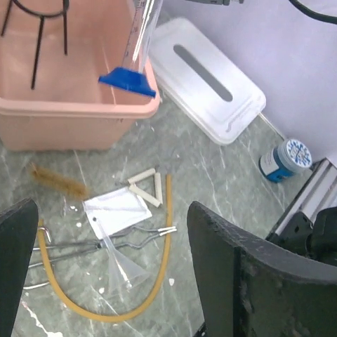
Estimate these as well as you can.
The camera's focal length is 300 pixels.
Prompt: does the tool need to go right to center on the white triangle at (146, 185)
Return JSON.
Response: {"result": true}

Prompt: How far does the hand need to go straight ahead to be even with the white triangle at (146, 185)? I need it in millimeters. A rough figure will do. Return JSON.
Response: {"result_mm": 215}

Prompt: How far does the hand have to reach forward to get level with the amber rubber tube at (166, 246)? I need it in millimeters. A rough figure will do. Return JSON.
Response: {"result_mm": 122}

Prompt: For the amber rubber tube at (166, 246), what's the left/right correction for the gripper? I need it in millimeters. A rough figure will do. Return JSON. Positive means right.
Response: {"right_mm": 70}

